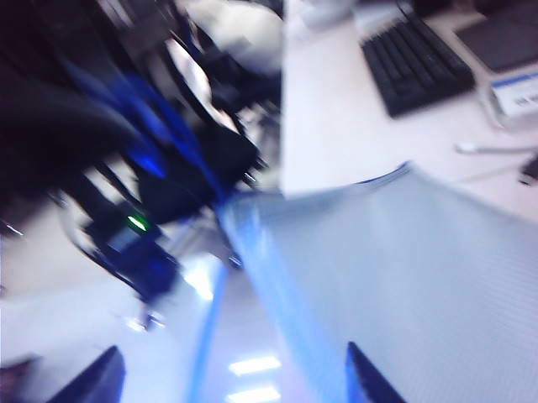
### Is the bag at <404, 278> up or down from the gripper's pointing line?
Shift down.

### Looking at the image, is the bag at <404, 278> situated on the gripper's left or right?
Hmm, right.

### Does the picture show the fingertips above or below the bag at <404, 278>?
In the picture, the fingertips are below the bag at <404, 278>.

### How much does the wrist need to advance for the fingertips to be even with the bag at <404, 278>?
23.9 cm more.

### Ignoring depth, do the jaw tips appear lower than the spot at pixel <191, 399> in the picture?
No.

